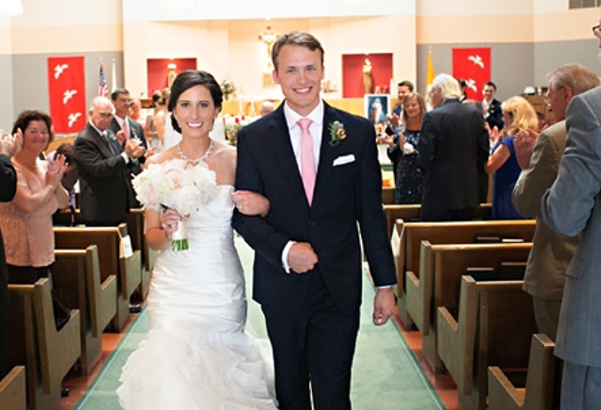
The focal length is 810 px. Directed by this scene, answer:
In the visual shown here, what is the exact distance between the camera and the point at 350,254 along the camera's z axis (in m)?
3.02

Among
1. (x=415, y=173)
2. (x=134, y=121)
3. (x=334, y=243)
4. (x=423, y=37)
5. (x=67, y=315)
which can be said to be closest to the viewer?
(x=334, y=243)

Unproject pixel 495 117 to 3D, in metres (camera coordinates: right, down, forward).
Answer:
(2.35, -1.06, 9.91)

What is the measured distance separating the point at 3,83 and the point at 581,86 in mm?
14982

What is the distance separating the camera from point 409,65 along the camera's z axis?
1657cm

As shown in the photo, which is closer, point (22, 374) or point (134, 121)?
point (22, 374)

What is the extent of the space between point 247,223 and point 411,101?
4144mm

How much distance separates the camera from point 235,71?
17684mm

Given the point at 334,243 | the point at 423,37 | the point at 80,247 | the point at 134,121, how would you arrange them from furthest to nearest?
the point at 423,37, the point at 134,121, the point at 80,247, the point at 334,243

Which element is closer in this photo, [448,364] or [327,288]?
[327,288]

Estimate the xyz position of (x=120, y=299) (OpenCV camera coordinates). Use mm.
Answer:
(-1262, 660, 5611)

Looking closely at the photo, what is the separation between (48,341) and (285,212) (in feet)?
5.06

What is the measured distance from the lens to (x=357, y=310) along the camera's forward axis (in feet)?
10.0

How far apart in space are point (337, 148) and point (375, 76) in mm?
14425

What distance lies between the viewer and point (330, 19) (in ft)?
56.3

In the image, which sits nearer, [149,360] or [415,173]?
[149,360]

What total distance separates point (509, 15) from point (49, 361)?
14925 mm

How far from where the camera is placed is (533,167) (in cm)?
312

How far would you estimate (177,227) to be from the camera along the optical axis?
10.4 feet

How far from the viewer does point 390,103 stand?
48.2 ft

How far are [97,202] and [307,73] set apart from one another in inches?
141

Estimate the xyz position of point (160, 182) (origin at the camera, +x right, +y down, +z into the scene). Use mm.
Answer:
(-537, -85, 3067)

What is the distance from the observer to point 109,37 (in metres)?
16.6
